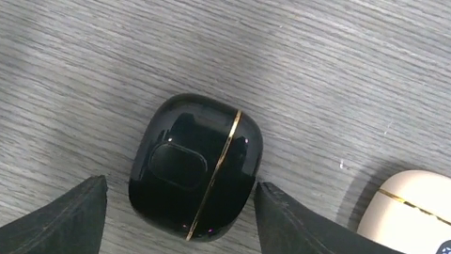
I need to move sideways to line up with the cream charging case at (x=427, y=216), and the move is 0.09 meters right.
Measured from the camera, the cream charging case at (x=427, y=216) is 0.13 meters away.
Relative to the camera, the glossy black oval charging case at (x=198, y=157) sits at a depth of 0.13 meters.
